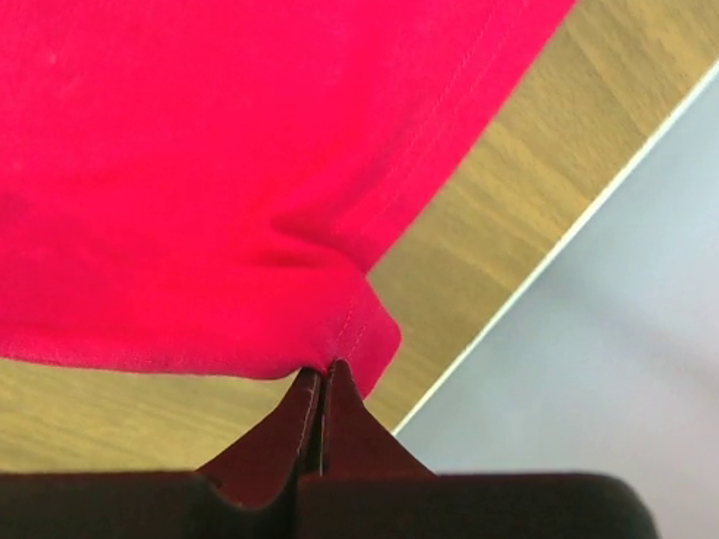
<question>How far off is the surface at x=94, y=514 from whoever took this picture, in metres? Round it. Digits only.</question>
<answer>0.03</answer>
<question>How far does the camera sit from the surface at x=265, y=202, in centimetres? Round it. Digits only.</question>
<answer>17</answer>
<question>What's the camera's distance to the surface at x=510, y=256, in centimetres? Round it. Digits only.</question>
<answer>21</answer>
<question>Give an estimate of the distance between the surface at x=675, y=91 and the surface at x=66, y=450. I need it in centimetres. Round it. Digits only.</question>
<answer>25</answer>
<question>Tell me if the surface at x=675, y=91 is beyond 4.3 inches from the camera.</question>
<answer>Yes</answer>
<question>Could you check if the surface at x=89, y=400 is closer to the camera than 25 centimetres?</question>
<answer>Yes</answer>
